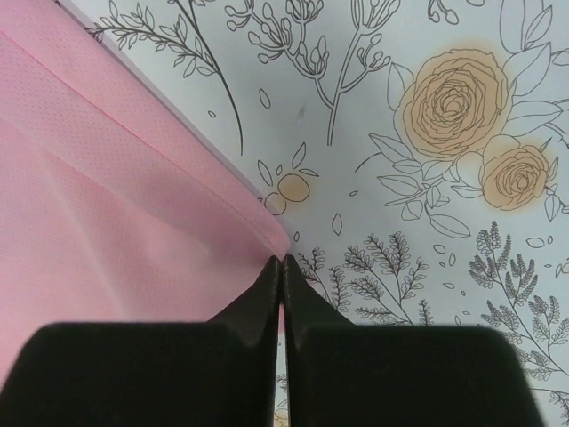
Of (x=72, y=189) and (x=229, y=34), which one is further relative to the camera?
(x=72, y=189)

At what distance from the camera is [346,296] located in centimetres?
16.2

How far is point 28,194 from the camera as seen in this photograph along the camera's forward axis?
13.9cm

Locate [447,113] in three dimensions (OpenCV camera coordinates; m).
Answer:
(0.059, -0.038, 0.126)

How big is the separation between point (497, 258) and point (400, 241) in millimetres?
46

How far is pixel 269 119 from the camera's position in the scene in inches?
4.97

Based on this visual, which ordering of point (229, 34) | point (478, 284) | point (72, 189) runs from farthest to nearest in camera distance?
point (478, 284) > point (72, 189) > point (229, 34)

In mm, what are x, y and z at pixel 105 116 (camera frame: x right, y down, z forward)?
(-64, -36, 124)

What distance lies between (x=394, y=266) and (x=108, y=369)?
14.0cm

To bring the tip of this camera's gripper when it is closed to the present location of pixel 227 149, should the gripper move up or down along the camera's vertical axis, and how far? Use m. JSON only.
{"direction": "up", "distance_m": 0.044}

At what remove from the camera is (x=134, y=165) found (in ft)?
0.43

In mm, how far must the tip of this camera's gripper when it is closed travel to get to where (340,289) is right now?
32

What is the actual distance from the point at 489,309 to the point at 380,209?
80mm

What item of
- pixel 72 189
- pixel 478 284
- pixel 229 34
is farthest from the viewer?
pixel 478 284

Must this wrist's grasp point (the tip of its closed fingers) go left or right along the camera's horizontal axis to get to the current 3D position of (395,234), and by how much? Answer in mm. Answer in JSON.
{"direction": "right", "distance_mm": 48}

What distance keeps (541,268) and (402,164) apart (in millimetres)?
87

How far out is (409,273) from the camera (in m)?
0.16

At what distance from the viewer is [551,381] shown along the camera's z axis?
190 mm

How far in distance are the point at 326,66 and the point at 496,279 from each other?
0.402ft

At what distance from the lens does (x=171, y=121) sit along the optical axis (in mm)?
126

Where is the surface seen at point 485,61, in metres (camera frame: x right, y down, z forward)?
(0.069, -0.053, 0.119)

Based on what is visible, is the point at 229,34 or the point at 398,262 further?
the point at 398,262

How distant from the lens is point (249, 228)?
0.14 meters

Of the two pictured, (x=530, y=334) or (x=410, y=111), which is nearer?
(x=410, y=111)

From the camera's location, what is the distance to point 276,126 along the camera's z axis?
0.418 ft

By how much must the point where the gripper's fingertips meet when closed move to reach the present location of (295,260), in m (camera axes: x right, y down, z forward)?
(0.006, -0.002, -0.011)

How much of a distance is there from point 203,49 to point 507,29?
0.332 feet
